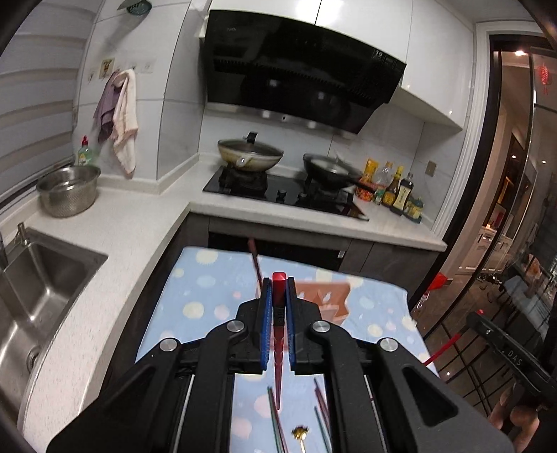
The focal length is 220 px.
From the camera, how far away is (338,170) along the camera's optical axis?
98.0cm

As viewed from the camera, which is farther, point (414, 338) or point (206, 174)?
point (206, 174)

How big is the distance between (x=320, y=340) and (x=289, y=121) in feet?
4.06

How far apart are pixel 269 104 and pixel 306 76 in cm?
26.8

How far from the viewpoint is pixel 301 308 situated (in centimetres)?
9.1

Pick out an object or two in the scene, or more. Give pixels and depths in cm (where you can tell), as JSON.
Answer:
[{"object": "pink utensil holder", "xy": [331, 298], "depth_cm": 42.9}, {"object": "gold spoon", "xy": [300, 432]}, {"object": "blue dotted tablecloth", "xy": [207, 298], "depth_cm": 46.7}, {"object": "steel sink", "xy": [40, 280]}, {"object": "red chopstick", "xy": [278, 369]}, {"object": "glass door", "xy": [509, 209]}]

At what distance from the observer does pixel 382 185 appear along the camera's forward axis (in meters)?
1.31

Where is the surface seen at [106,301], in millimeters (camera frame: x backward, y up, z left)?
(-307, -145, 331)

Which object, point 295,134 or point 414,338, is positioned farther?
point 295,134

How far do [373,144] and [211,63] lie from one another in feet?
3.55

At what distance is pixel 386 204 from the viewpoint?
1.26 metres

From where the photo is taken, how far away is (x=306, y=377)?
349 mm

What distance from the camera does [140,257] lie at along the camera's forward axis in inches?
17.38

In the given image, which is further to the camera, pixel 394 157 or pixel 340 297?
pixel 394 157

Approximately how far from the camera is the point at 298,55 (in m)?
0.71

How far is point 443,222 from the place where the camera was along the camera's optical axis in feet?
3.29

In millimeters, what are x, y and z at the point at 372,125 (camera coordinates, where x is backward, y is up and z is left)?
(-1211, 653, -608)

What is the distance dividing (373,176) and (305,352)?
1.47m
